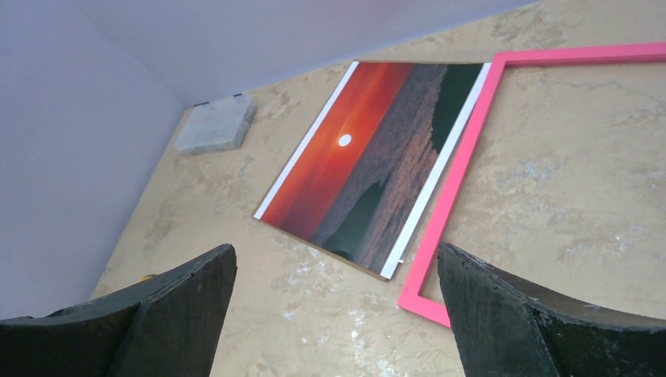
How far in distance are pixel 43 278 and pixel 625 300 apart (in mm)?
973

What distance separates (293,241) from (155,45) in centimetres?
65.8

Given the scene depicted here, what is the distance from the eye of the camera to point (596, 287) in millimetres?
349

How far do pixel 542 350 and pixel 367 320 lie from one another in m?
0.392

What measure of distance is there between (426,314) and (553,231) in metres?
0.177

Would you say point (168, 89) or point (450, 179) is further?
point (168, 89)

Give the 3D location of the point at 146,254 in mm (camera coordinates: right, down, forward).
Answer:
(-419, 133, 734)

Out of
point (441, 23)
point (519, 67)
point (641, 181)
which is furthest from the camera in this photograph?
point (441, 23)

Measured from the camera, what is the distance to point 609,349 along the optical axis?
0.176 feet

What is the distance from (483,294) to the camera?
0.100m

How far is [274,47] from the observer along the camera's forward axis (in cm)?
79.1

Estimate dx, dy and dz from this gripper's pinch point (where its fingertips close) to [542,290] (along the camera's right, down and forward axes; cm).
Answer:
(5.8, 0.1, -5.5)

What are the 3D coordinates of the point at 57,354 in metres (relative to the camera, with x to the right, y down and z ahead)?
(-0.046, 0.026, 0.055)

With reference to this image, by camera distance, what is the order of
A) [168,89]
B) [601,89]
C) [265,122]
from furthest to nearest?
[168,89]
[265,122]
[601,89]

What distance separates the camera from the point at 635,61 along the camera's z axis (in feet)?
1.477

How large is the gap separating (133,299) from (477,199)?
1.453 feet

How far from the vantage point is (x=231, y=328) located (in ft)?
1.745

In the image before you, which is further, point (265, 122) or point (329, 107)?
point (265, 122)

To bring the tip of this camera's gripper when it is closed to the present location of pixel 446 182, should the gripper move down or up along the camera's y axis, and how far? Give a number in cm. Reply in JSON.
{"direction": "up", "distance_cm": 4.1}

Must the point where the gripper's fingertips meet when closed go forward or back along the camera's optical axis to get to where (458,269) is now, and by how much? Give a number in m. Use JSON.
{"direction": "back", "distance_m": 0.028}

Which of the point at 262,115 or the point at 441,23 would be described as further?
the point at 262,115

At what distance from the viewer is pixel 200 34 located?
796 mm

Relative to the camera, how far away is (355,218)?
528mm

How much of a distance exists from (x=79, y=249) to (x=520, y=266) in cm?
87.7

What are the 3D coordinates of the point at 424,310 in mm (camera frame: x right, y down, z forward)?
(99, 137, 396)

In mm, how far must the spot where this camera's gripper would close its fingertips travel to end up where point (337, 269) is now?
363

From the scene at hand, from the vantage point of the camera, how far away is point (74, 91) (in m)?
0.776
